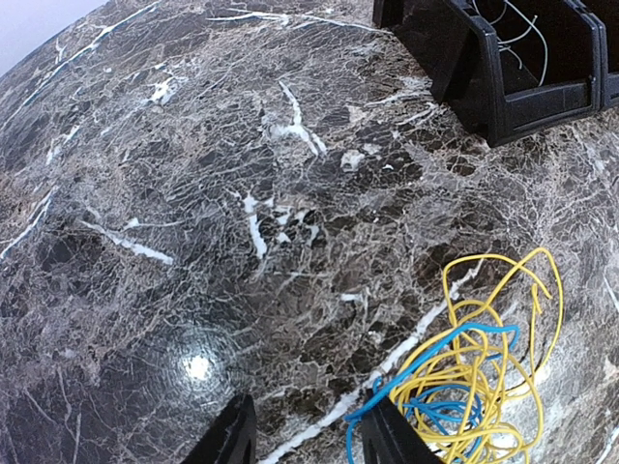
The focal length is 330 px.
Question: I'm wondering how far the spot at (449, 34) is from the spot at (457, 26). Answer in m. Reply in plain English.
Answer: As the crow flies, the spot at (457, 26) to the spot at (449, 34) is 0.013 m.

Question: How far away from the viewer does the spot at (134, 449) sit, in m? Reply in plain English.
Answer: Seen from the camera, the spot at (134, 449) lies at a depth of 0.150 m.

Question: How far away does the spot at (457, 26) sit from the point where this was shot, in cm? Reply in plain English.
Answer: In this image, the depth of the spot at (457, 26) is roughly 14.4 cm.

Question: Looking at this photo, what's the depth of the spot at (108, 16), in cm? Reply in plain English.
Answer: Measured from the camera, the spot at (108, 16) is 28.9 cm away.

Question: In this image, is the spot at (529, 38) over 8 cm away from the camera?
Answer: Yes

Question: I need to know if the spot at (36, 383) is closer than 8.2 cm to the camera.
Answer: No

